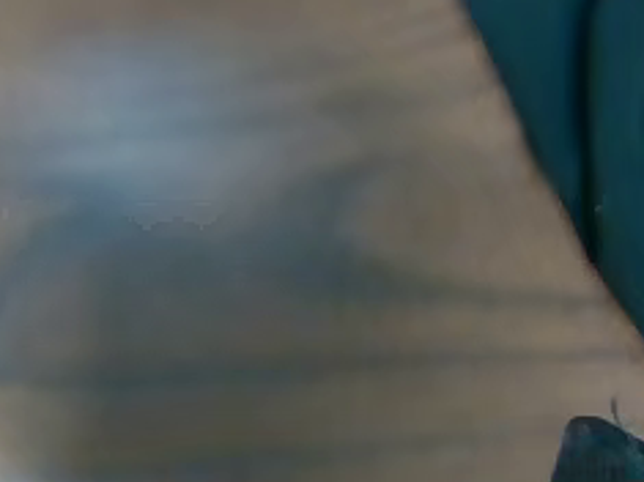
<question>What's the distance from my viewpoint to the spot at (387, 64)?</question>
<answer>I'd estimate 26.8 centimeters.</answer>
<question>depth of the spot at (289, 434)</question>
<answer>I'd estimate 22.9 centimeters.</answer>
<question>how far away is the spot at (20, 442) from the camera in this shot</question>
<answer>Maybe 21.6 centimeters.</answer>
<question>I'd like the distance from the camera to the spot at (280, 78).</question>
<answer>Roughly 26.1 centimeters from the viewpoint.</answer>
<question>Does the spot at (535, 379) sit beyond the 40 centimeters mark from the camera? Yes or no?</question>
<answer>no</answer>
